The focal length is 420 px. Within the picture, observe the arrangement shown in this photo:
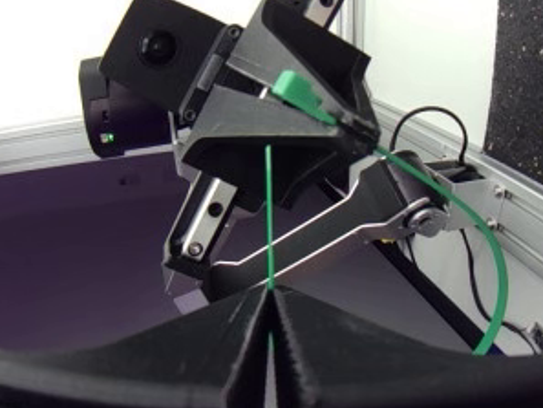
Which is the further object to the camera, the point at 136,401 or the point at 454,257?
the point at 454,257

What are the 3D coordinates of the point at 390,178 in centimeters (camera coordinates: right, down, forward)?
(11.0, -2.3, 37.3)

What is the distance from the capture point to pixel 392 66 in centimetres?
63.9

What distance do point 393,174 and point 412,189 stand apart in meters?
0.022

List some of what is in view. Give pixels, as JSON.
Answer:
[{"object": "thin tail strand", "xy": [269, 224]}]

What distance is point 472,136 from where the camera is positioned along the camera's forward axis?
0.481 meters

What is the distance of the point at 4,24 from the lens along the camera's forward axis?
0.558 meters

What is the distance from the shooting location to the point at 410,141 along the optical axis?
0.565 metres

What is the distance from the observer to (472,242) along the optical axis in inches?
20.04

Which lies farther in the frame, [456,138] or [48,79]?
[48,79]

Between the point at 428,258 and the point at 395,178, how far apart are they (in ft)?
0.988

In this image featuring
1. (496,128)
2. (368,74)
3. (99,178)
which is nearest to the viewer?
(496,128)

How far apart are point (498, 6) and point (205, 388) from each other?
48.0 cm

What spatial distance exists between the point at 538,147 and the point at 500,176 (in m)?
0.055

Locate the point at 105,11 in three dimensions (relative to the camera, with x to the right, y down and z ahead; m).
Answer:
(-0.282, -0.320, 0.606)

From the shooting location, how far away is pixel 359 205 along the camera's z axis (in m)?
0.380

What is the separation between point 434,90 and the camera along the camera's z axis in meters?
0.542

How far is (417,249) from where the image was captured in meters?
0.648
